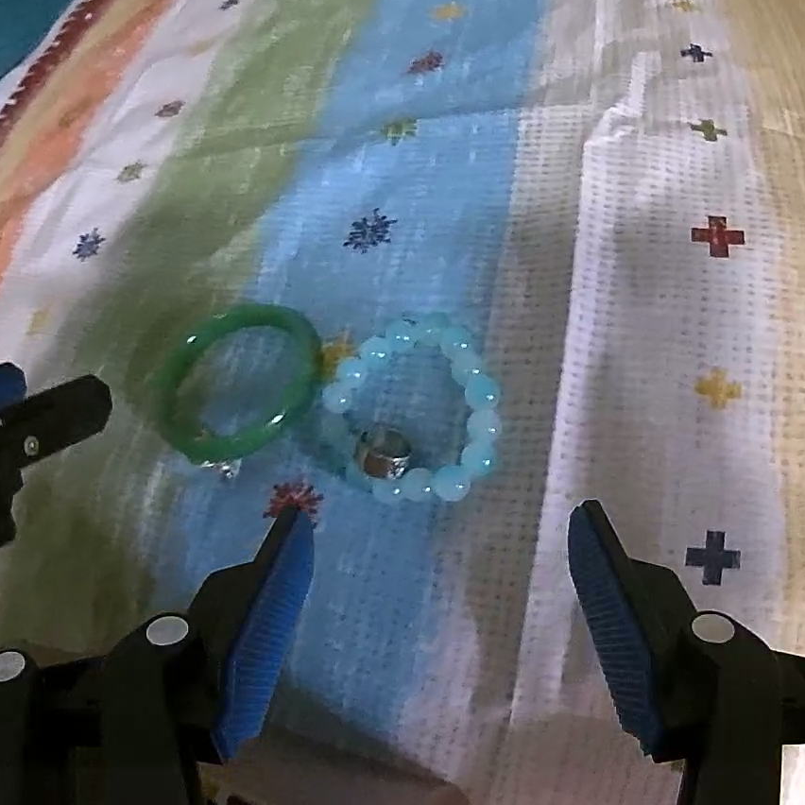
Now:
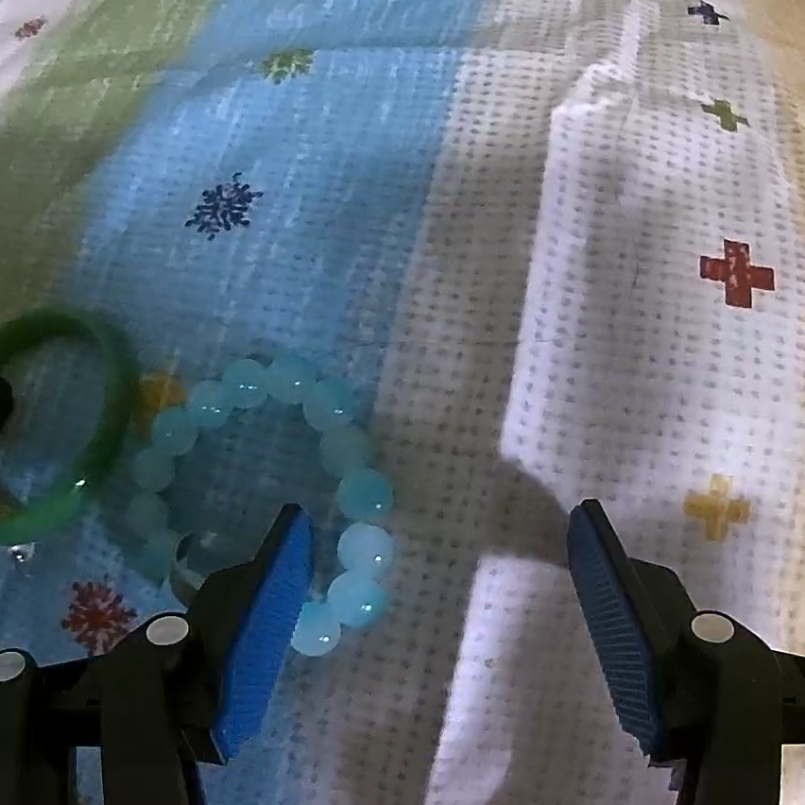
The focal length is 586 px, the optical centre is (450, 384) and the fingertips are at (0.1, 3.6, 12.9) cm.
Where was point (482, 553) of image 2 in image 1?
[557, 421]
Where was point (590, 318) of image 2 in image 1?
[619, 274]
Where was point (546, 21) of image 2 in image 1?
[577, 79]
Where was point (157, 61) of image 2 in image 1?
[295, 133]
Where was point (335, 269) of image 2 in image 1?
[453, 263]
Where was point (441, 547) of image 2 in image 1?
[532, 421]
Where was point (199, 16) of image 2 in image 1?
[321, 96]
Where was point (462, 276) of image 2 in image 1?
[535, 257]
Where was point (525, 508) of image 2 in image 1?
[583, 393]
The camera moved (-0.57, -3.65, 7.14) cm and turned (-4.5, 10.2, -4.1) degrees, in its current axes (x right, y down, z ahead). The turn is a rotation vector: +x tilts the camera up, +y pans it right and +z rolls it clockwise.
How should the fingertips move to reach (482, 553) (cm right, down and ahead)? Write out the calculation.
Same point in image 1: (557, 421)
Lens distortion: small
Without the rotation = (557, 421) rotated by (4.5, -10.2, 4.1) degrees = (450, 378)
Shift in y = 378 - 553 = -175 px
Pixels from centre = 378 - 384 = -6 px
Depth = (focal length * move down - pixels from centre * move ahead) / shift = (586 * (-3.65) - (-6) * 7.14) / (-175) = (-2138.9 - (-42.84)) / (-175) = -2096.06 / (-175) = 12.0 cm
Right of the camera = (x - centre x) * depth / focal length = (482 - 450) * 12.0 / 586 = 0.7 cm
Down from the camera = (y - centre y) * depth / focal length = (553 - 384) * 12.0 / 586 = 3.5 cm
Offset = (right, down, depth) - fingertips = (0.7, 3.5, 12.0) - (0.1, 3.6, 12.9) = (0.6, -0.1, -0.9) cm
Between the fingers? yes
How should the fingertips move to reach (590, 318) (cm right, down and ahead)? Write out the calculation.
Same point in image 1: (619, 274)
Lens distortion: small
Without the rotation = (619, 274) rotated by (4.5, -10.2, 4.1) degrees = (521, 239)
Shift in y = 239 - 318 = -79 px
Pixels from centre = 239 - 384 = -145 px
Depth = (focal length * move down - pixels from centre * move ahead) / shift = (586 * (-3.65) - (-145) * 7.14) / (-79) = (-2138.9 - (-1035.3)) / (-79) = -1103.6 / (-79) = 14.0 cm
Right of the camera = (x - centre x) * depth / focal length = (590 - 450) * 14.0 / 586 = 3.3 cm
Down from the camera = (y - centre y) * depth / focal length = (318 - 384) * 14.0 / 586 = -1.6 cm
Offset = (right, down, depth) - fingertips = (3.3, -1.6, 14.0) - (0.1, 3.6, 12.9) = (3.2, -5.2, 1.1) cm
Between the fingers? no
